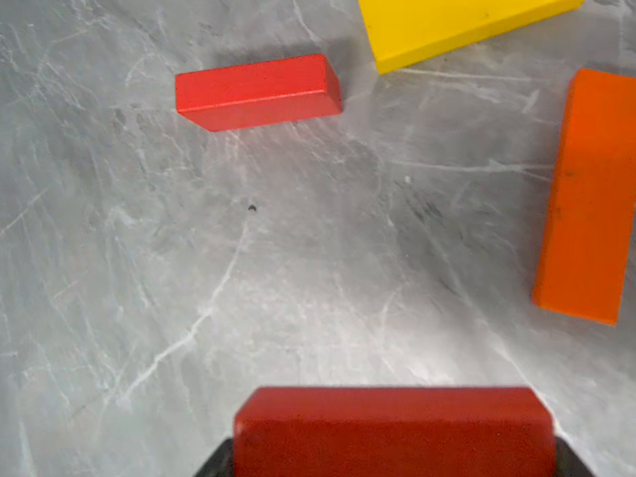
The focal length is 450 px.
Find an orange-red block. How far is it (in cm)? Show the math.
Position in the image: (608, 102)
Edges: (573, 315), (615, 75)
Size in pixels = √((615 − 573)² + (315 − 75)²) = 244 px
Real size ≈ 8.8 cm
Depth = focal length × real size / size in pixels = 450 × 8.8 / 244 = 16.2 cm
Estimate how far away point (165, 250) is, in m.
0.201
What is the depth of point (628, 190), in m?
0.170
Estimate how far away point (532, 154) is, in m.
0.190
